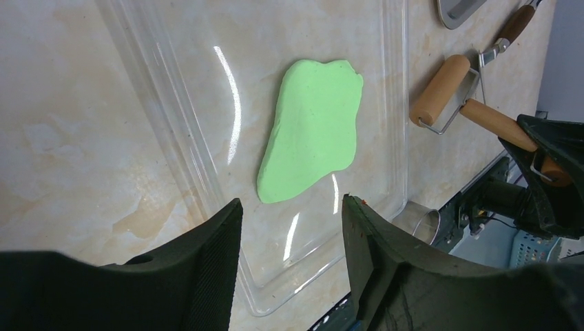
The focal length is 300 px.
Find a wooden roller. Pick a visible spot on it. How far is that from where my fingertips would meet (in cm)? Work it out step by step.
Where the fingertips would meet: at (296, 204), depth ≈ 14.9 cm
Wooden roller: at (439, 92), depth ≈ 35.1 cm
Forward = object depth - fingertip depth = 35.1 - 14.9 = 20.2 cm
Right of the fingertips ≈ 16.9 cm
Down from the fingertips ≈ -10.5 cm
Total distance = √(forward² + right² + down²) = √(20.2² + 16.9² + (-10.5)²) = 28.4 cm
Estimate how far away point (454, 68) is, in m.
0.363
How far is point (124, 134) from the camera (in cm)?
18.8
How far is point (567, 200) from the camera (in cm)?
32.0
